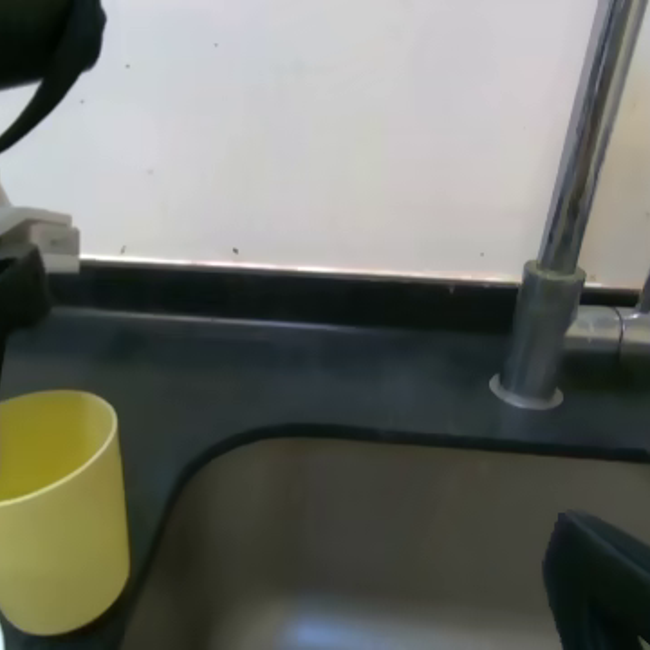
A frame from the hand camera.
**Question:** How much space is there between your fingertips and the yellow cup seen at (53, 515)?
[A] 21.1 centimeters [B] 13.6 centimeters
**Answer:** [B]

